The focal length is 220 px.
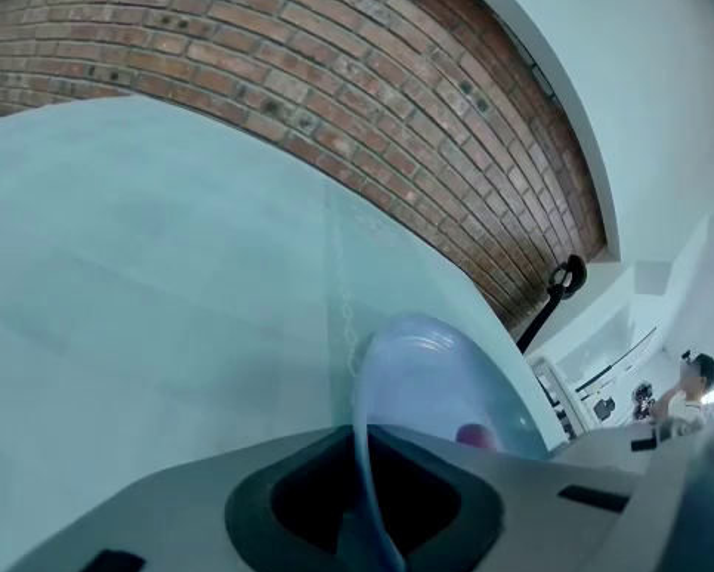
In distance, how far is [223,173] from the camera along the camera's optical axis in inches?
10.01

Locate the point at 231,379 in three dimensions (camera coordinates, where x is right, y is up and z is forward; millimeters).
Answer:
(-64, -46, 99)

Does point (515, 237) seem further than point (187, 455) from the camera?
Yes

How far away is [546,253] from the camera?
33.48 inches

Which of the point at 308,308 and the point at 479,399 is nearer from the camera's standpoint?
the point at 308,308

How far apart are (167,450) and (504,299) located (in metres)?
1.239

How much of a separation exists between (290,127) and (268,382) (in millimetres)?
620

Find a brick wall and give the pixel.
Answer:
(250, 59)

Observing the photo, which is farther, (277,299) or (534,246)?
(534,246)

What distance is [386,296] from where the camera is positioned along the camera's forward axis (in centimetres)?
26.7

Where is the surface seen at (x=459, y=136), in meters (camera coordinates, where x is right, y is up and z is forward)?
(0.288, 0.435, 0.562)

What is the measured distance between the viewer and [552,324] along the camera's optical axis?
3.066ft

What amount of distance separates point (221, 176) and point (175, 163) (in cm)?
5.8

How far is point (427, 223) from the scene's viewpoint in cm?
72.3

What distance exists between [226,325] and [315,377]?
62 millimetres

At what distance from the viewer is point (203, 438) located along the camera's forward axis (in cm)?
7.1

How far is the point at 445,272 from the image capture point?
58.3 centimetres

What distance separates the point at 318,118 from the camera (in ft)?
1.659
